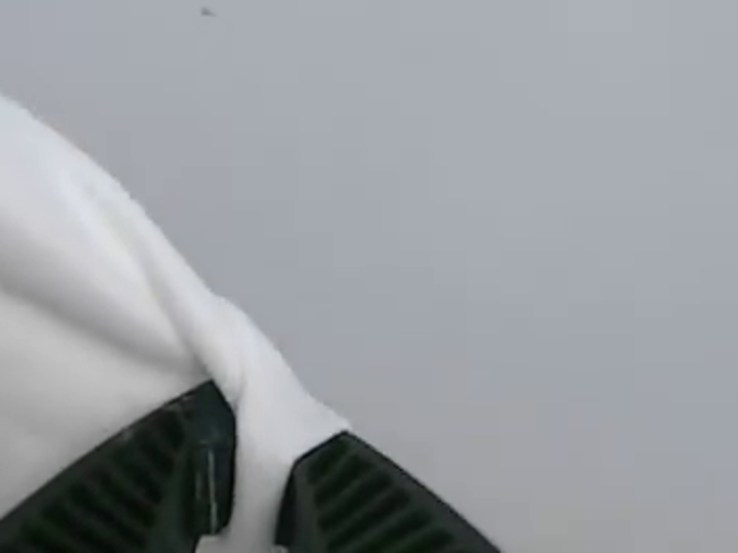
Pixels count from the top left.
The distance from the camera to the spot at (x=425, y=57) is 0.252 metres.
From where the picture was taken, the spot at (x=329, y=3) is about 0.247 metres away.
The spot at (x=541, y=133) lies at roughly 0.259 metres from the camera.
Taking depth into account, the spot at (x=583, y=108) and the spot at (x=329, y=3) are 0.074 metres apart.
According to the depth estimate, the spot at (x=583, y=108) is 0.256 metres from the camera.
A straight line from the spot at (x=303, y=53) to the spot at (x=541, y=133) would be 0.068 metres long.
